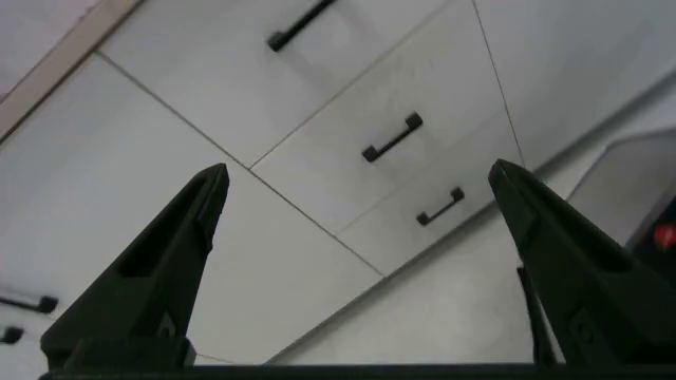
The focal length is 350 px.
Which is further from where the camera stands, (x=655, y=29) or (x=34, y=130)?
(x=655, y=29)

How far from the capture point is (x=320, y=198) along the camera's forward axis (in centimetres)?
51.8

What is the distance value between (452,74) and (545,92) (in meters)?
0.190

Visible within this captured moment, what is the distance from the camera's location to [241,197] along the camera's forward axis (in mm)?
473

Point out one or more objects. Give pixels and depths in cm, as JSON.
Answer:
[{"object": "drawers", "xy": [393, 137], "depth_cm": 49.1}]

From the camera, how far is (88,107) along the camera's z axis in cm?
34.6

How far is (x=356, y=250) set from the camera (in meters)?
0.620

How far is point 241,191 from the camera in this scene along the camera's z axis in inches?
18.37

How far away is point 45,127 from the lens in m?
0.345

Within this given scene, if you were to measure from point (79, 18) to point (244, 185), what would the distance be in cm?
23.8

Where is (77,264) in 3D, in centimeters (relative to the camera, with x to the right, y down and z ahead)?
(-34.6, 8.7, 45.9)

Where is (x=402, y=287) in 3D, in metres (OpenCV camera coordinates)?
(0.151, 0.204, 0.797)

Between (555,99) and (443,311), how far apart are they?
452mm

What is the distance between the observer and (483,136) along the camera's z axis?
54.6 centimetres

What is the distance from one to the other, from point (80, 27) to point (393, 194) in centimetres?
43.5

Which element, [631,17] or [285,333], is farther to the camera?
[285,333]

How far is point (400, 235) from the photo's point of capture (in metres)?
0.635

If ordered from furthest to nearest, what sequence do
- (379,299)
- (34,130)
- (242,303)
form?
1. (379,299)
2. (242,303)
3. (34,130)
